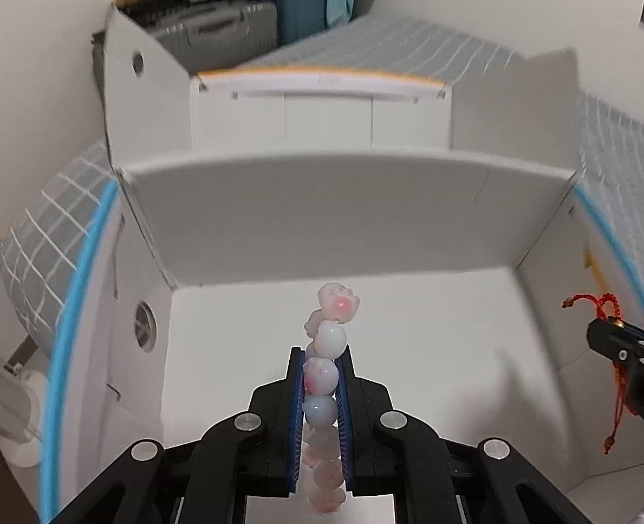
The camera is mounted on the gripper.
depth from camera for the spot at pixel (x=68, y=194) Looks like 32.3 centimeters.
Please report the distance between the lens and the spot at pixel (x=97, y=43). 51.1 centimeters, roughly.
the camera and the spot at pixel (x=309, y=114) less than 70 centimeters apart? yes
